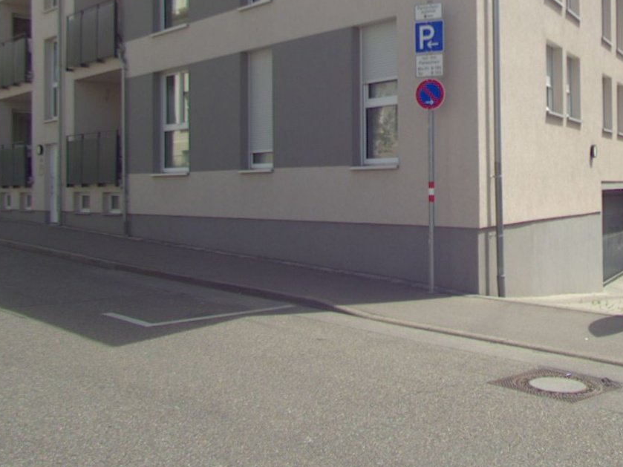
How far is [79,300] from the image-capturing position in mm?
10588

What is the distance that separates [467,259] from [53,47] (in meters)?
15.8

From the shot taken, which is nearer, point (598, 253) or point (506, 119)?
point (506, 119)

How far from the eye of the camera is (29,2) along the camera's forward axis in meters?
23.7

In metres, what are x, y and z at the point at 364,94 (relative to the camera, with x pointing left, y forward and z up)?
(-0.81, 11.36, 2.07)

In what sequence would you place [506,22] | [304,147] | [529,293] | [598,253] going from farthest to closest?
[598,253]
[304,147]
[529,293]
[506,22]

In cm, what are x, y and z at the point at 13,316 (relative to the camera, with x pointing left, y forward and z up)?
(329, 933, -88)

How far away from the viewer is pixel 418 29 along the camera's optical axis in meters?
9.60

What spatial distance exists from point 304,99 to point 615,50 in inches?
341

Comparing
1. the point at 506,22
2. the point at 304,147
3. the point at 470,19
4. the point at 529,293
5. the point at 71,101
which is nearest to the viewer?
the point at 470,19

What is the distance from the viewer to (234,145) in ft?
45.9

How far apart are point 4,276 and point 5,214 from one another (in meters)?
11.6

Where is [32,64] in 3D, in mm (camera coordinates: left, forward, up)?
(7586, 22066, 4596)

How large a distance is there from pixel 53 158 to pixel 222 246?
9016mm

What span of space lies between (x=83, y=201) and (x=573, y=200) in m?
12.6

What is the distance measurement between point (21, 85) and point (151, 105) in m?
7.98

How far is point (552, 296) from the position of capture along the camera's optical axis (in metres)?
12.1

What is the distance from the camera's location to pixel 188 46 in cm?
1519

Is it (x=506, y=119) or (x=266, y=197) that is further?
(x=266, y=197)

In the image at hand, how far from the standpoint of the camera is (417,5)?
9.63 metres

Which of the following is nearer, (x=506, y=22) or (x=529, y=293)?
(x=506, y=22)

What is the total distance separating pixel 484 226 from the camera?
947 centimetres

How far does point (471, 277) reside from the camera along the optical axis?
9621 mm
